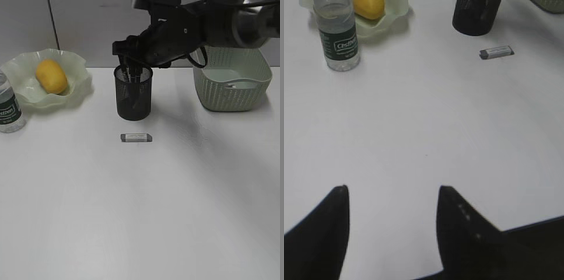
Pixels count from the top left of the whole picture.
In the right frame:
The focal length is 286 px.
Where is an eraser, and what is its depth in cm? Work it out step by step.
Pixel: (496, 53)
Edge pixels: (479, 55), (512, 50)
Size in pixels = √((512 - 479)² + (55 - 50)²) = 33 px
True size ≈ 6.0 cm
Distance = focal length × true size / size in pixels = 286 × 6.0 / 33 = 52.0 cm
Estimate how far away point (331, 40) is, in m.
0.442
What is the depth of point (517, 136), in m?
0.413
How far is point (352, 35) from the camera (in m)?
0.451
